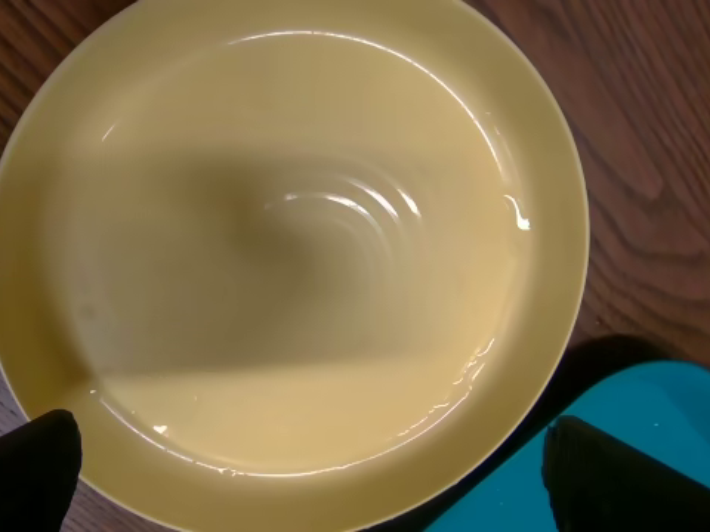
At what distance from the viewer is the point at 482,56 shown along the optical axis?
15.0 cm

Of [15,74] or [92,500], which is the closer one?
[15,74]

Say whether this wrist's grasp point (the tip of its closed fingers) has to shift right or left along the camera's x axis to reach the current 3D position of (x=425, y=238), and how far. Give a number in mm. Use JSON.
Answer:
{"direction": "right", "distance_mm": 34}

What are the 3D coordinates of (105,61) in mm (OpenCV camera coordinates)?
(-65, -54, 120)

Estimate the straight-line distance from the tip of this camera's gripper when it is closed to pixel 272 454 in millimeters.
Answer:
100

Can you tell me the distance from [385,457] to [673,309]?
0.14 metres

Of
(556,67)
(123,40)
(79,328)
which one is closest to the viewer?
(123,40)

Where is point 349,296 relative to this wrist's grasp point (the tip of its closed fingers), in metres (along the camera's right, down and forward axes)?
(0.007, -0.023, 0.082)

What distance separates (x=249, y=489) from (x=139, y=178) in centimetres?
12.1

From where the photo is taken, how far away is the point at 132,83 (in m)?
0.14

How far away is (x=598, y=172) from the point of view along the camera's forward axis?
0.629ft

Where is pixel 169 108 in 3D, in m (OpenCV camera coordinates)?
(-0.058, -0.049, 0.145)

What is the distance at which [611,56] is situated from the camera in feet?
0.59

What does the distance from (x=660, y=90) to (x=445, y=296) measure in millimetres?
111

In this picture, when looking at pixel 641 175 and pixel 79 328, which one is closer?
pixel 79 328

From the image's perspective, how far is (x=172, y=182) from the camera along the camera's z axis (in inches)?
5.96

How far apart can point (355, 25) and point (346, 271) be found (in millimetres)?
81

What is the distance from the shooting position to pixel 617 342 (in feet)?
0.71

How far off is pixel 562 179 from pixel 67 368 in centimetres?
17.5

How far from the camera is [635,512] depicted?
7.4cm

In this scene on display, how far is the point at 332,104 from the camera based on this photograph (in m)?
0.16

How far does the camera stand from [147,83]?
0.457 ft

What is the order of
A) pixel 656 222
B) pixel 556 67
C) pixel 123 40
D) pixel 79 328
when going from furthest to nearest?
pixel 656 222, pixel 556 67, pixel 79 328, pixel 123 40

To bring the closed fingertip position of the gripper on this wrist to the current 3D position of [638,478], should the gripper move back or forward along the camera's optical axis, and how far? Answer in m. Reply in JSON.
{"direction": "back", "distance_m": 0.021}

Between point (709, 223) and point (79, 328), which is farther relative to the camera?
point (709, 223)

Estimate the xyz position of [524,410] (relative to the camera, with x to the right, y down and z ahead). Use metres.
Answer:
(0.061, 0.052, 0.179)

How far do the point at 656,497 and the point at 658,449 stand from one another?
20.0cm
